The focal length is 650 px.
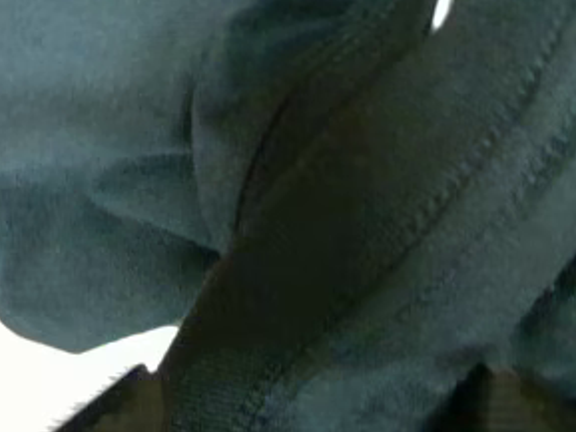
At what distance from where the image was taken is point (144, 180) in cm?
14.3

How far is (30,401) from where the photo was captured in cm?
22.2

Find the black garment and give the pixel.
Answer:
(349, 106)

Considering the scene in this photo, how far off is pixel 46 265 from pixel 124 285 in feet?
0.06

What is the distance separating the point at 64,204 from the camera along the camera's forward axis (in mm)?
149

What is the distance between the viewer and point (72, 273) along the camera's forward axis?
154 mm

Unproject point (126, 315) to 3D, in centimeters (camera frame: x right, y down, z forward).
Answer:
(-3.8, 2.3, 15.7)

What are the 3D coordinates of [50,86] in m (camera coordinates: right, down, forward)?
(-0.052, -0.028, 0.142)

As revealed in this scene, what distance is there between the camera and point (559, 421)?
0.07m

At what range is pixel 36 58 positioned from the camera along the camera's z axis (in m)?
0.14

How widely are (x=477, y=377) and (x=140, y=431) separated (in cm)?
4.5

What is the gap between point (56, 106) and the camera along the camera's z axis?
0.467ft

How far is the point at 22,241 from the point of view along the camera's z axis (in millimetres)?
151
